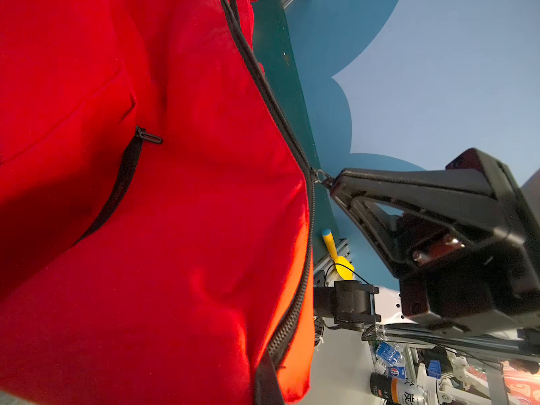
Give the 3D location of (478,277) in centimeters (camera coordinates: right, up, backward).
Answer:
(11.5, -3.9, -13.5)

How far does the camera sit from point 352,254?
2.514 ft

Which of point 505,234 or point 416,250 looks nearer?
point 505,234

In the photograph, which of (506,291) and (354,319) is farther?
(354,319)

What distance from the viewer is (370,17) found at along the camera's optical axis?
0.643 m

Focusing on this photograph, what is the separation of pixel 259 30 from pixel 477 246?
0.628 meters

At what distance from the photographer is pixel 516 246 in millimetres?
129

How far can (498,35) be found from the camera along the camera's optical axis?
1.753ft

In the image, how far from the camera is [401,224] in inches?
6.37

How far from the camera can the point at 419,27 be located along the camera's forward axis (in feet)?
1.956

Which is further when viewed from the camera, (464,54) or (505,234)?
(464,54)

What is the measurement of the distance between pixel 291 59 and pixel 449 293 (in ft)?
2.345

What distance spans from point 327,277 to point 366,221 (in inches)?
20.10

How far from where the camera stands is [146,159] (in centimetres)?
20.6

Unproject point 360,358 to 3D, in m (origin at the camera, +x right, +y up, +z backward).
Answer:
(0.284, -0.464, -0.711)

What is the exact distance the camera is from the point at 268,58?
0.602 m

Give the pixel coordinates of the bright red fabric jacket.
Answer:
(191, 245)

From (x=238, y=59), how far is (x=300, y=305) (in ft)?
0.535
